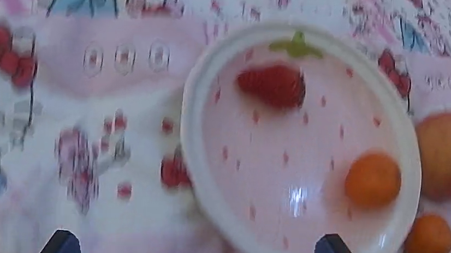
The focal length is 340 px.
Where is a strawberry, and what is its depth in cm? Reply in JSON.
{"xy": [280, 85], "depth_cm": 22.6}
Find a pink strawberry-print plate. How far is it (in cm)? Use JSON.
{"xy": [268, 172], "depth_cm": 23.0}
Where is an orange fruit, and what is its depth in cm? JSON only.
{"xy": [374, 176], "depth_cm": 21.1}
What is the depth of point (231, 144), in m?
0.229
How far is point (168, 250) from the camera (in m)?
0.183
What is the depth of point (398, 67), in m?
0.276
